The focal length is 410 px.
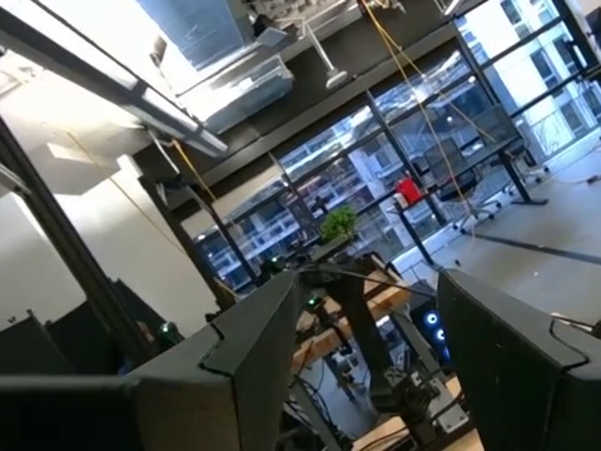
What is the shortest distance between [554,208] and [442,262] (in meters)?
1.28

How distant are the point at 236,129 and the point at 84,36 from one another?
9.090 ft

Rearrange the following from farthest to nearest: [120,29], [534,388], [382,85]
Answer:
[382,85] > [120,29] > [534,388]

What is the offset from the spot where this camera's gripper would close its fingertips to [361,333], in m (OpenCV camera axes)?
(0.096, 0.189, 0.667)

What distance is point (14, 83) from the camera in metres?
2.90

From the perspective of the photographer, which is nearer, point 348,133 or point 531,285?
point 531,285

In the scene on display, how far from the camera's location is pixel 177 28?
8.075 feet

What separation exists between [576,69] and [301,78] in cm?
304.8

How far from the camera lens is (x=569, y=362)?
0.06m

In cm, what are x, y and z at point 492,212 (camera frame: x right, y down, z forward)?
(230.6, -15.9, 471.1)

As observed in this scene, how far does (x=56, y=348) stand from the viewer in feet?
10.30

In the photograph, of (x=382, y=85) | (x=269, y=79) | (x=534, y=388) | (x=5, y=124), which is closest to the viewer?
(x=534, y=388)

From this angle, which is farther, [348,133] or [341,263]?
[348,133]

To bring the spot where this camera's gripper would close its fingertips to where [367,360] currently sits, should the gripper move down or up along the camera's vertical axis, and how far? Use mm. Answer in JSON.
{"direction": "down", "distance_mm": 239}

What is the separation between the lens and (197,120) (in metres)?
3.39

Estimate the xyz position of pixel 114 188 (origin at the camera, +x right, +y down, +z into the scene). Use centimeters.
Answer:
(-178.1, -35.7, 409.6)

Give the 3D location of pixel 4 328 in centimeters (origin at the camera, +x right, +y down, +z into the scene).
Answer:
(-202.8, 71.1, 298.6)

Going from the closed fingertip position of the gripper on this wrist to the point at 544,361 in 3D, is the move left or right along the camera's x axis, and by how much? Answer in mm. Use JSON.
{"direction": "right", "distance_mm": 19}

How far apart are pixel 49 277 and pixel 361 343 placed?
368.5 cm

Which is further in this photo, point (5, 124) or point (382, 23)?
point (382, 23)

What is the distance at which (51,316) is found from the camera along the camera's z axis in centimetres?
368.1

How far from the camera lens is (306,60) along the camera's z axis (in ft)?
14.48

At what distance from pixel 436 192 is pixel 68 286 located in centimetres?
375.5

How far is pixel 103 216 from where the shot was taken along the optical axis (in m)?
4.08

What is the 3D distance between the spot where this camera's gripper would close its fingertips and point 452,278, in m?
0.02

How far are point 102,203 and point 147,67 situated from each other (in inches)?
64.57

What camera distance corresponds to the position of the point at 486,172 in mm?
4548
